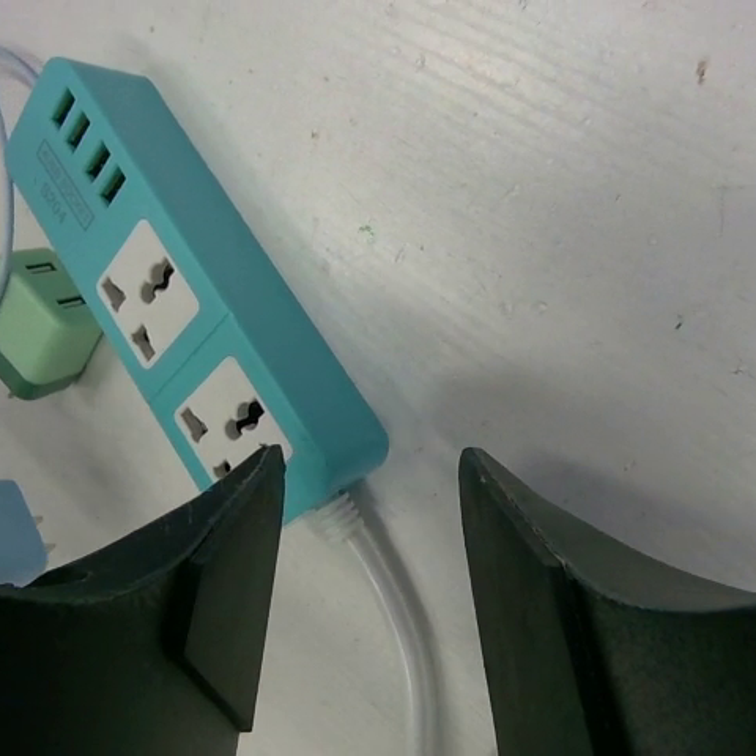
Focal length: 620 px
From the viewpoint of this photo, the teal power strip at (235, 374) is 17.2 centimetres away.
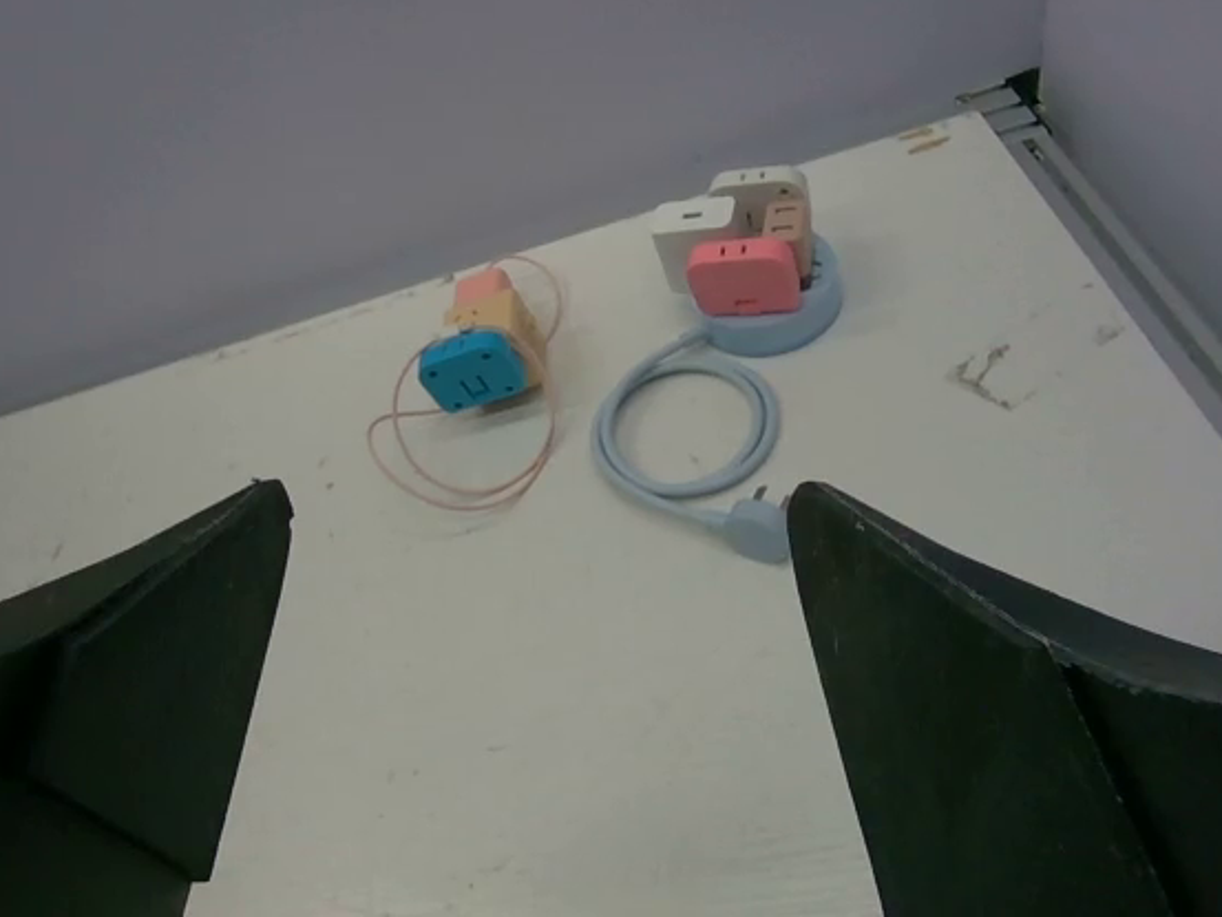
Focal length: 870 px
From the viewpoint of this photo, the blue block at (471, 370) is 58.0 centimetres away.
